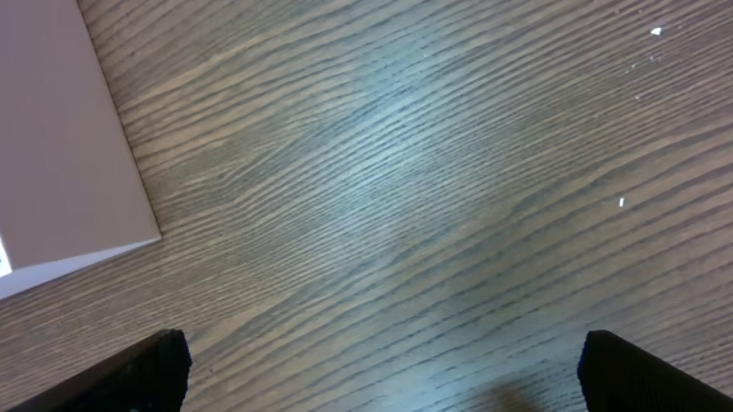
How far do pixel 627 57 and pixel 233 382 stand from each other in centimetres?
32.3

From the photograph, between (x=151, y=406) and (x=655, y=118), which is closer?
(x=151, y=406)

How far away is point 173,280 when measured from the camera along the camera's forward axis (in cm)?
29.0

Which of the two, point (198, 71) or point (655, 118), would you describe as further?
point (198, 71)

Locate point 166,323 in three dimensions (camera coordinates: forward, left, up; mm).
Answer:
(293, 141, -83)

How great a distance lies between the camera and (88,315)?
304 millimetres

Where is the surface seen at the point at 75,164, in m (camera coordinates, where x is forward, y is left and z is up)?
(0.236, 0.165, 0.024)

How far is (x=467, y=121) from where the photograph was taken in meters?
0.248

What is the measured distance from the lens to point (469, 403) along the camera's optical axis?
0.258m

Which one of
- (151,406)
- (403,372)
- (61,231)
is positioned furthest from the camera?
(403,372)

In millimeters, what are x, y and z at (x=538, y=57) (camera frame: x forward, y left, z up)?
(239, -102, 88)

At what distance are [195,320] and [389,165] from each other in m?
0.172

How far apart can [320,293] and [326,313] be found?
0.55 inches

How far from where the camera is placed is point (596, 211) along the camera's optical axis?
23.8 centimetres

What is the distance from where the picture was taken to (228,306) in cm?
28.4

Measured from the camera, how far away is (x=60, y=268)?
243 mm

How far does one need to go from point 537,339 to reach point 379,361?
3.92 inches

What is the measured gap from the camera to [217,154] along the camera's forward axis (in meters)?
0.278

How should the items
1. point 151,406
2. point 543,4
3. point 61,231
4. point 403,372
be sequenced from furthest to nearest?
1. point 403,372
2. point 543,4
3. point 61,231
4. point 151,406

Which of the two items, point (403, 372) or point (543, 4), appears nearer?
point (543, 4)

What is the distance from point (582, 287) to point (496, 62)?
144mm

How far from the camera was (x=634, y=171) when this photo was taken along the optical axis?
0.765ft

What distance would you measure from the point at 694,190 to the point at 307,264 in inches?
9.26
